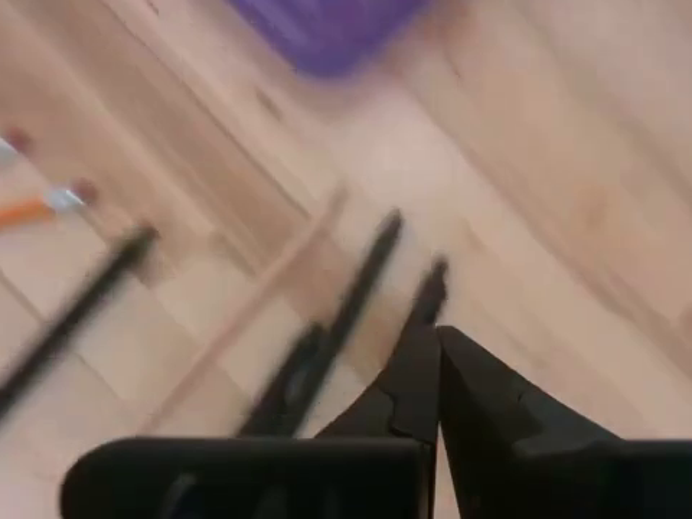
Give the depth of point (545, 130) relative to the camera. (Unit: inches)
roughly 9.0 in
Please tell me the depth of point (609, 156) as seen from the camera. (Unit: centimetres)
roughly 22.5 cm
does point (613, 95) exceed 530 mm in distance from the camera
no
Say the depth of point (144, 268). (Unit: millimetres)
roughly 233 mm
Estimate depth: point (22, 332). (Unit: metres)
roughly 0.234 m
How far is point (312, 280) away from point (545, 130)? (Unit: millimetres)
roughly 139 mm
